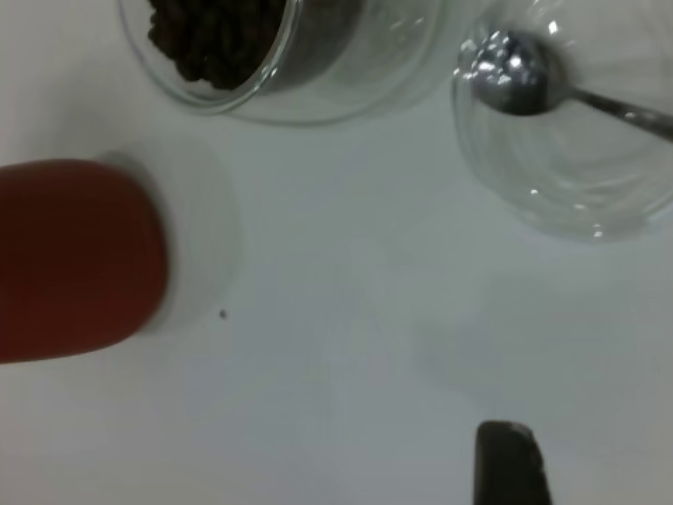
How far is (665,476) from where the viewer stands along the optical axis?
26.7 cm

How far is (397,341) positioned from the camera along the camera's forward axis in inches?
13.07

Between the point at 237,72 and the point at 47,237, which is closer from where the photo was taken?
the point at 237,72

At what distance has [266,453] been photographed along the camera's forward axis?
0.394m

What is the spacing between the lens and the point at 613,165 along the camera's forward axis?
0.265 metres

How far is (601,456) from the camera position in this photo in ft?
0.921

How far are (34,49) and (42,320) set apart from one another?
17.6 cm

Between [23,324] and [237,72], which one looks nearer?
[237,72]

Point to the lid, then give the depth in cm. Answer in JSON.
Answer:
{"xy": [621, 165], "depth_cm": 26.3}

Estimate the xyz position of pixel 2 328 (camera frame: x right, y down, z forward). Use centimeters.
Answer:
(-13.9, 3.2, 36.3)

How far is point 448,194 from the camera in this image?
30.7 centimetres

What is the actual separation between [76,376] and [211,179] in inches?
6.76

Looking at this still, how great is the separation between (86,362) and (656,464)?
1.064 feet

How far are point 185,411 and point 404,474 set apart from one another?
0.450 ft

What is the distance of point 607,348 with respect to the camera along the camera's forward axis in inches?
10.79

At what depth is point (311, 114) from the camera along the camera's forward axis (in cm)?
34.5

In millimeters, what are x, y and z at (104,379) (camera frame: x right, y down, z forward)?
(-127, 69, 475)

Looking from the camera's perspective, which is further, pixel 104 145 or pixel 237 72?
pixel 104 145
